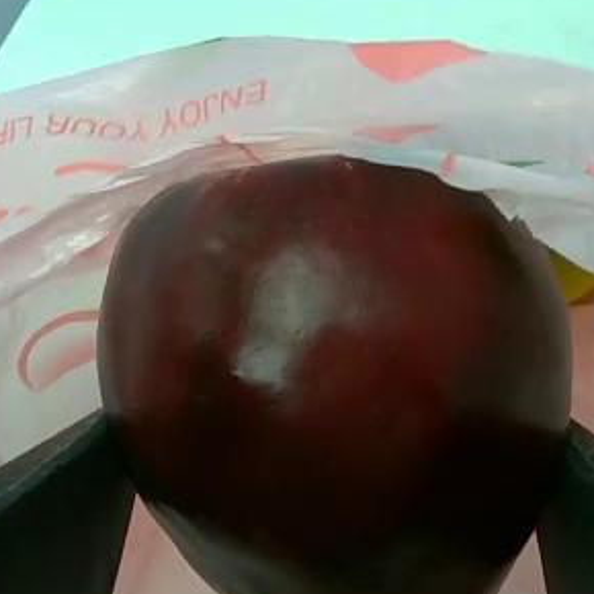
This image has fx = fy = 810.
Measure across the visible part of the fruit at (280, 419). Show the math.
Actual size ~ 7.2 cm
Edges: (119, 446), (569, 373)
Size in pixels = sqrt((569 - 119)**2 + (446 - 373)**2) = 456 px
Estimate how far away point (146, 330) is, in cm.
11.6
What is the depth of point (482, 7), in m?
0.34
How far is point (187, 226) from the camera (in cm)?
11.5
